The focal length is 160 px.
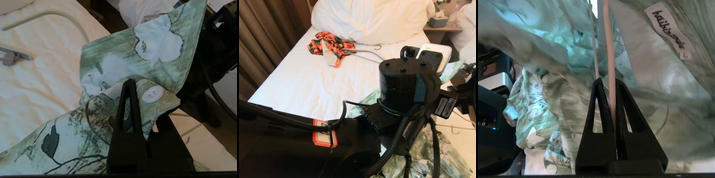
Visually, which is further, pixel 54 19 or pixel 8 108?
pixel 54 19

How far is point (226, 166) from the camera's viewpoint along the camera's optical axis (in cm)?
38.7

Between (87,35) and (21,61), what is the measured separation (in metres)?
0.249

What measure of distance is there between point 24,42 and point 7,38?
0.064m

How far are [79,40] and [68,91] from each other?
0.239m

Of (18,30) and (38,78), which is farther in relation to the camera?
(18,30)

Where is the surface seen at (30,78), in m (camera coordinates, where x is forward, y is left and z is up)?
(0.475, 0.258, 0.030)

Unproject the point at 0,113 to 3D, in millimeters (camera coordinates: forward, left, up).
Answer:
(399, 293, -59)

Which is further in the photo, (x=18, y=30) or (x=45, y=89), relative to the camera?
(x=18, y=30)

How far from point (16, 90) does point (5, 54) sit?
166 mm

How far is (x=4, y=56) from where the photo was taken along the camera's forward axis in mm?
501

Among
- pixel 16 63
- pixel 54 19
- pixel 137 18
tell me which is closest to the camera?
pixel 16 63

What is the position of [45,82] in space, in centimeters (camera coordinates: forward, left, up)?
(47.2, 21.5, 2.1)

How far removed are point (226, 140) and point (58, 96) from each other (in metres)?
1.226

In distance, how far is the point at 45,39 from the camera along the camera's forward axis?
1.936ft

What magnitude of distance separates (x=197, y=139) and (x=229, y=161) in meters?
0.095

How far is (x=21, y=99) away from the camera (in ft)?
1.409

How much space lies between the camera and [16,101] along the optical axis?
42.3 centimetres

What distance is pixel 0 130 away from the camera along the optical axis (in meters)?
0.372

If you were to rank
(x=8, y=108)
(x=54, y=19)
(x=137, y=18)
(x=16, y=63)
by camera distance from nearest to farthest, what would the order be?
(x=8, y=108) < (x=16, y=63) < (x=54, y=19) < (x=137, y=18)

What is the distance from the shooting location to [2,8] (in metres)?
0.648

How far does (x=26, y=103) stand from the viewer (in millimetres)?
422

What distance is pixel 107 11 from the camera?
54.16 inches
